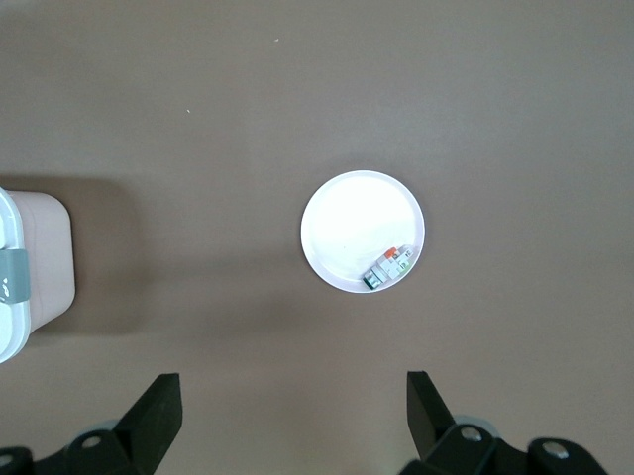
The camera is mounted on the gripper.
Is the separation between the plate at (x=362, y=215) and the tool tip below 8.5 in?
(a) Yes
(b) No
(b) No
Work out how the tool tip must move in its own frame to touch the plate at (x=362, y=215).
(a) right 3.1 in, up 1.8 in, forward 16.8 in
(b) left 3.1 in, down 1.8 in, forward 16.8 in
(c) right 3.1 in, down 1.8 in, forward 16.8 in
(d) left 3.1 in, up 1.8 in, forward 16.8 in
(a) right 3.1 in, up 1.8 in, forward 16.8 in
